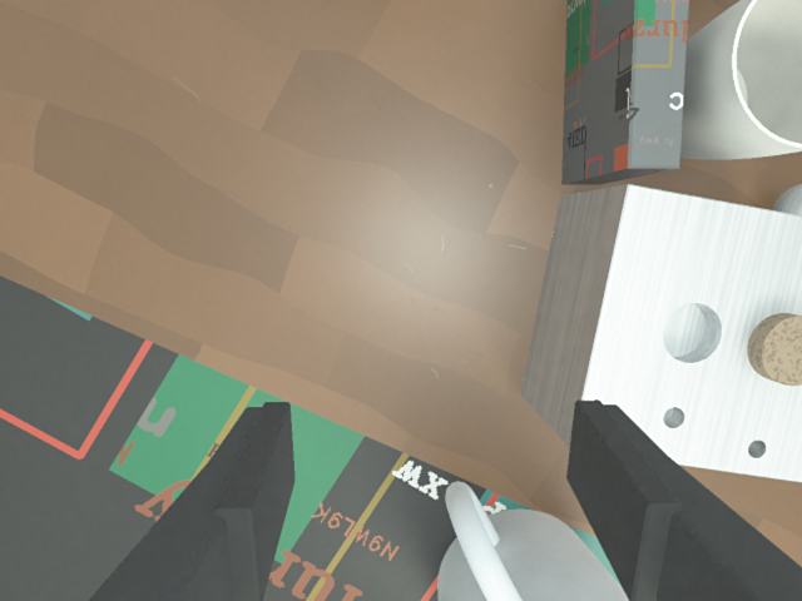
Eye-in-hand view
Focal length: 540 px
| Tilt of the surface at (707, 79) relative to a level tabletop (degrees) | 88 |
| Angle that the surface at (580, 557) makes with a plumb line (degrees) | 4 |
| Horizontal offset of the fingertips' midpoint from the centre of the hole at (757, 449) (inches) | 4.7 |
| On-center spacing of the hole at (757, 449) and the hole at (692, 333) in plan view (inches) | 1.9 |
